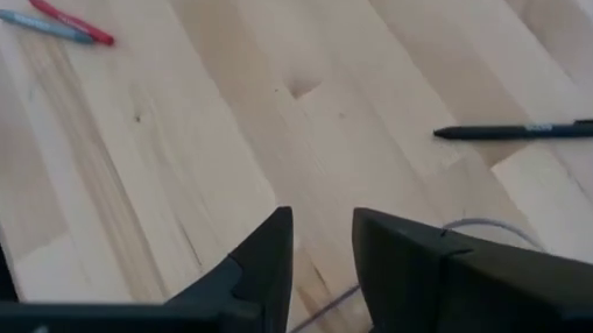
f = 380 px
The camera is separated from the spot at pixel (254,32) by 0.304 m.
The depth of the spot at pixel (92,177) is 0.280 m.
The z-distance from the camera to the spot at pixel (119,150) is 0.284 m.
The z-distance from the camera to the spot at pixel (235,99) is 0.291 m.
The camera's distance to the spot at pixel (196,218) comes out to 0.271 m.
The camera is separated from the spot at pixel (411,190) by 0.270 m.
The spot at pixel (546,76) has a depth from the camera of 0.287 m.
